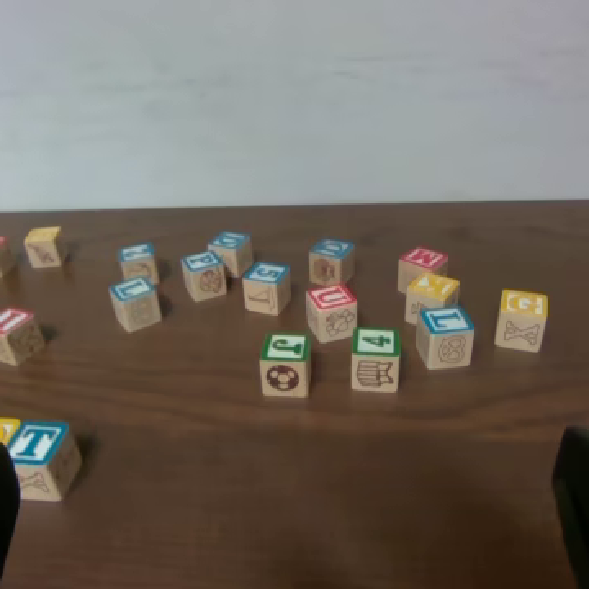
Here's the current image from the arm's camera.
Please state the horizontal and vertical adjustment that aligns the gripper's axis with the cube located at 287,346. The alignment correction needed for the cube located at 287,346 in the gripper frame is 8 millimeters to the right and 105 millimeters down.
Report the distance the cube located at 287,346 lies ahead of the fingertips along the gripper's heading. Projected onto the approach axis, the distance from the fingertips to the cube located at 287,346 comes to 230 millimeters.
